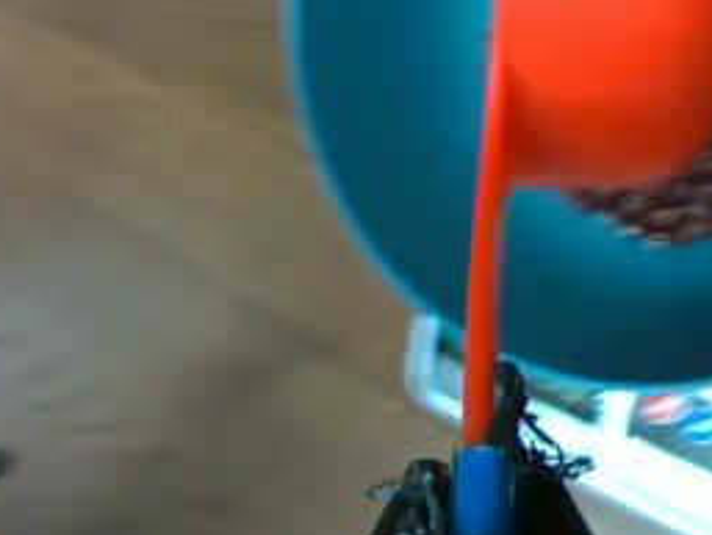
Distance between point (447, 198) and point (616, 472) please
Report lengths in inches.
~4.3 in
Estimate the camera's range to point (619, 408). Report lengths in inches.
Roughly 10.7 in from the viewpoint.
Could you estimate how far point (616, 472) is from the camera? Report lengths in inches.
11.0 in or so.
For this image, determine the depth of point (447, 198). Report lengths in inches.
Maybe 9.3 in.
